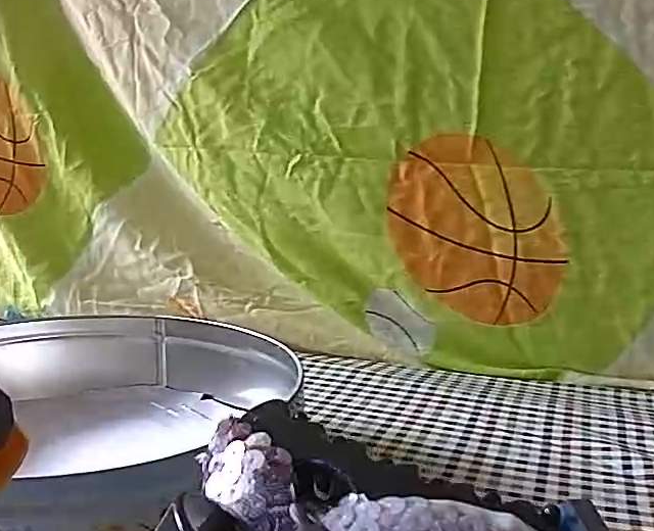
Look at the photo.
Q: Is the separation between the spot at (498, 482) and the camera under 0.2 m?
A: nope
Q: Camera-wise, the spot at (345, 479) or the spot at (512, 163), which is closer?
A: the spot at (345, 479)
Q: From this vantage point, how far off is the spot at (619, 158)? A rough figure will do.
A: 0.47 m
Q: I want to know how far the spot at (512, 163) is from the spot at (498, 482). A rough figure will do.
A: 0.27 m
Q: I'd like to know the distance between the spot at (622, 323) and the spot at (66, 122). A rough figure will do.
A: 0.58 m
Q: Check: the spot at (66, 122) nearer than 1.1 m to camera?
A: yep
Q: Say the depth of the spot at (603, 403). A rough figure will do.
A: 0.47 m
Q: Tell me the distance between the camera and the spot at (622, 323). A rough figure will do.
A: 0.49 m
